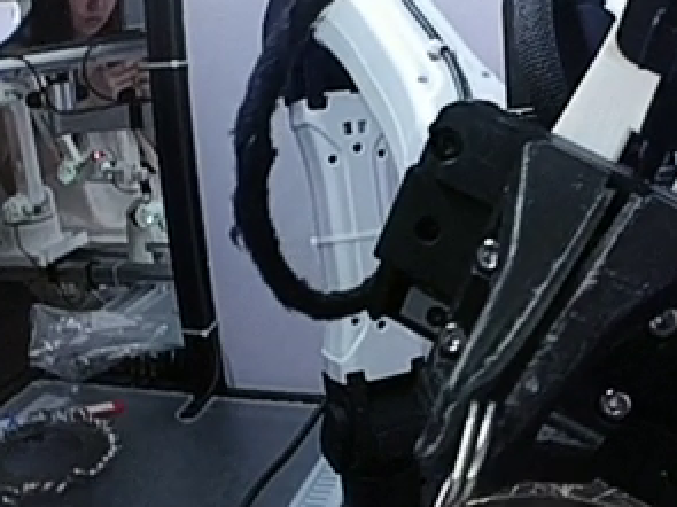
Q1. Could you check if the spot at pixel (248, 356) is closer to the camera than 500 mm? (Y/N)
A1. N

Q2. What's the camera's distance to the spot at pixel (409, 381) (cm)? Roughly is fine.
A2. I'd estimate 54 cm.

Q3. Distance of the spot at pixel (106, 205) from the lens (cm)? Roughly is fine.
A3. Estimated at 130 cm.

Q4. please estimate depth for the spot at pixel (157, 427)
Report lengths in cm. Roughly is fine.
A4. Roughly 79 cm from the viewpoint.

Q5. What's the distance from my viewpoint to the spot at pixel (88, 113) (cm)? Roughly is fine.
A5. I'd say 93 cm.

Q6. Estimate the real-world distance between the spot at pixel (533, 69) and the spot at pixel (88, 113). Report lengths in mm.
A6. They're about 787 mm apart.

